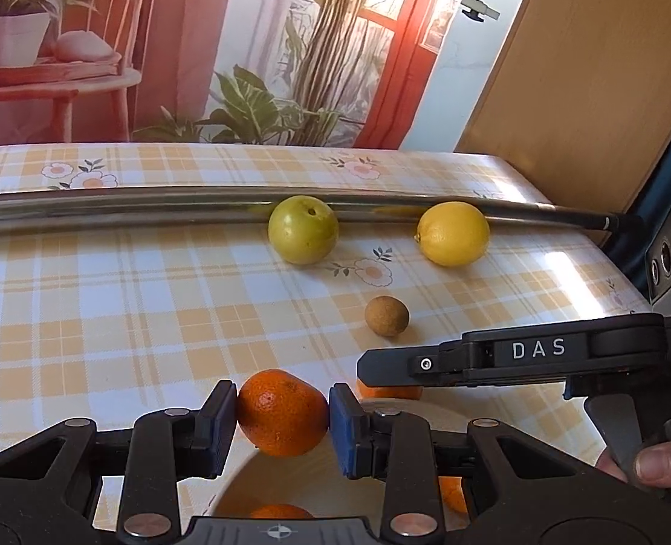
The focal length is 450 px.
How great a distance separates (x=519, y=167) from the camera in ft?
2.314

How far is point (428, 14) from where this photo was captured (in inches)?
26.91

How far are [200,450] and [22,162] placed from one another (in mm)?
345

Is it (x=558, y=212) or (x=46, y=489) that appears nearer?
(x=46, y=489)

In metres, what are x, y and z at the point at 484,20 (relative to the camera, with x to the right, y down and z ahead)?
(0.357, -0.574, 0.884)

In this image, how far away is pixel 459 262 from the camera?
363 millimetres

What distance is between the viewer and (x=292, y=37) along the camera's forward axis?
64.2 cm

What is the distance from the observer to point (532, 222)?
491 mm

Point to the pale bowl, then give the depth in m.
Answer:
(240, 487), 0.164 m

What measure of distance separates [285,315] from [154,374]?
93 millimetres

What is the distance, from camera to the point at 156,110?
0.650 metres

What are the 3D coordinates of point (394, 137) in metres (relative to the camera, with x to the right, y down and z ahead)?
(0.116, -0.257, 0.838)

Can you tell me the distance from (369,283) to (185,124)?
512 mm

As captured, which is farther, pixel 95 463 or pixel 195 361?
pixel 195 361

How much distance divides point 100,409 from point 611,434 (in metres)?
0.245

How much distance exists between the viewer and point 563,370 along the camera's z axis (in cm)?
14.9

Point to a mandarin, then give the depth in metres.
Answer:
[281, 411], 0.132 metres

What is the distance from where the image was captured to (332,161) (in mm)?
466

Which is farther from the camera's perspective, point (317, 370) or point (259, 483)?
point (317, 370)
